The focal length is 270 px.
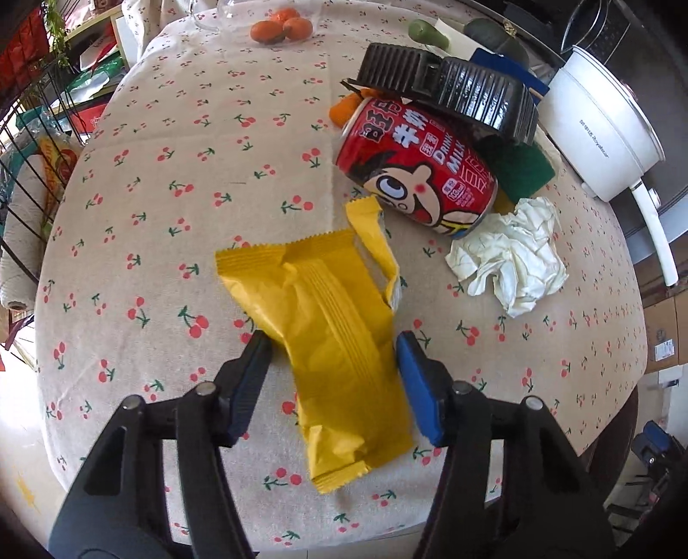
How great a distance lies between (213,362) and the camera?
0.114m

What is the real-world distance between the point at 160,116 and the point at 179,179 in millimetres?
90

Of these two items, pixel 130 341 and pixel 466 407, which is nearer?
pixel 466 407

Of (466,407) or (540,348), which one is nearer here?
(466,407)

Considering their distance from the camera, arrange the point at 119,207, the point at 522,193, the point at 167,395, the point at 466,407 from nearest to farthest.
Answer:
1. the point at 466,407
2. the point at 167,395
3. the point at 119,207
4. the point at 522,193

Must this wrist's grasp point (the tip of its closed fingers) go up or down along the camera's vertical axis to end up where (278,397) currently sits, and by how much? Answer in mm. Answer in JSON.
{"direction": "down", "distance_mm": 26}

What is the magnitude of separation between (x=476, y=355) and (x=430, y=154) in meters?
0.116

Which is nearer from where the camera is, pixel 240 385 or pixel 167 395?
pixel 240 385

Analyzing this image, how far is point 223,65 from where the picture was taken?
7.84 inches

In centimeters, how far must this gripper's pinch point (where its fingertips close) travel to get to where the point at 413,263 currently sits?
6.5

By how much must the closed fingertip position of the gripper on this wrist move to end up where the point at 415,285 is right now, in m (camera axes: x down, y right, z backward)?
(-0.026, 0.048, -0.016)

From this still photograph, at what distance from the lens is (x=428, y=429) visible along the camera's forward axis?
0.226 feet

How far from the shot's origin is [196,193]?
0.144 meters

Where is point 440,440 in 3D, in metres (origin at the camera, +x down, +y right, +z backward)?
(0.050, 0.032, -0.061)

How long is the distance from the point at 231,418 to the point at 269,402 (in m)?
0.050

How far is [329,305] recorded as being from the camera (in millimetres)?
111

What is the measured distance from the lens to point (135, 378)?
102 millimetres

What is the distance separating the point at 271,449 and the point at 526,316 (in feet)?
0.601

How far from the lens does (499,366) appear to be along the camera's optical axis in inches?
5.32

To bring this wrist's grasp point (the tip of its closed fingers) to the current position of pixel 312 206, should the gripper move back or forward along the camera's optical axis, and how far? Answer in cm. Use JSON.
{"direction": "forward", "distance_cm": 2.2}

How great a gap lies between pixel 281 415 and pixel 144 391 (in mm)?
74

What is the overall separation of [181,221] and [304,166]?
0.085 m

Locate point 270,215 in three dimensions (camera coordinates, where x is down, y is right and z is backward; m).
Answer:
(-0.032, -0.036, -0.146)

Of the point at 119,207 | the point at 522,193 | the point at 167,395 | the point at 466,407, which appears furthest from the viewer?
the point at 522,193

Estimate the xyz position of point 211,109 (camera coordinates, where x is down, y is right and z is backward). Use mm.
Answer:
(-133, -100, -172)

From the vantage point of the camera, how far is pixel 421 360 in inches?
3.71

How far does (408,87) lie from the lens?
0.114 meters
